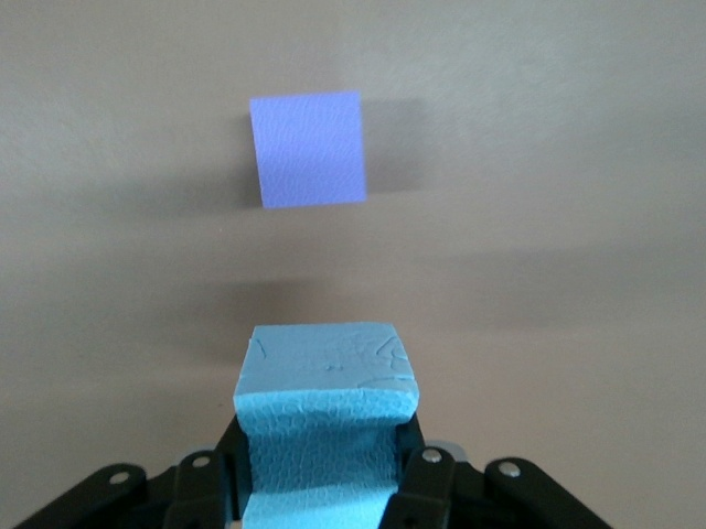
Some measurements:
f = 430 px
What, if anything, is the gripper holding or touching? It appears to be holding a light blue block with a textured surface.
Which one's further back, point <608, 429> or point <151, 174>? point <608, 429>
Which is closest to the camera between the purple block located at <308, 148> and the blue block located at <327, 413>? the blue block
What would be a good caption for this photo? A black gripper with a light blue block, and a purple-blue block on a plain surface beyond it.
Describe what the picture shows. A light blue, textured block sits between the black fingers of a gripper, while a purple-blue block lies farther off on a plain greyish-beige surface.
